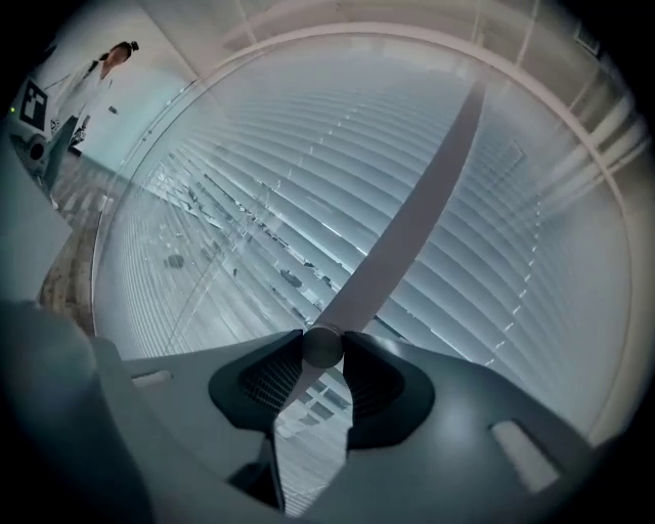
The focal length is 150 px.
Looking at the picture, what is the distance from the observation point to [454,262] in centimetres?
12.9

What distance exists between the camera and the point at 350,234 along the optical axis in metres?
0.16

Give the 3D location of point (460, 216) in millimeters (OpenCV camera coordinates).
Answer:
(145, -46, 135)

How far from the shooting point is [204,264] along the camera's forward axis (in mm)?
211

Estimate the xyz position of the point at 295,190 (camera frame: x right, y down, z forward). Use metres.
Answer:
(-0.042, -0.091, 0.193)

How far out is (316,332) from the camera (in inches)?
3.77

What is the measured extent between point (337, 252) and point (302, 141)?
19.4 centimetres

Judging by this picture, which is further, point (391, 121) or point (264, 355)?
point (391, 121)

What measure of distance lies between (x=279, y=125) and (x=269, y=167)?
4.55 inches

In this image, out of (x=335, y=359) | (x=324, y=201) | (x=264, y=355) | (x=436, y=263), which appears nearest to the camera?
(x=264, y=355)

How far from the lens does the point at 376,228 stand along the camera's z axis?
0.512 feet

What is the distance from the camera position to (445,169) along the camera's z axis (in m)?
0.11

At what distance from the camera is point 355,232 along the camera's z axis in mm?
161

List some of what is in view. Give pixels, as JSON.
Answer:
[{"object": "pale tilt wand", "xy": [409, 204]}]

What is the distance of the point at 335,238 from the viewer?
0.548 feet

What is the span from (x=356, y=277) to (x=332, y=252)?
0.06 meters

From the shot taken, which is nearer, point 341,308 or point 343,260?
point 341,308

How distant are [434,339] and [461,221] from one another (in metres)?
0.12
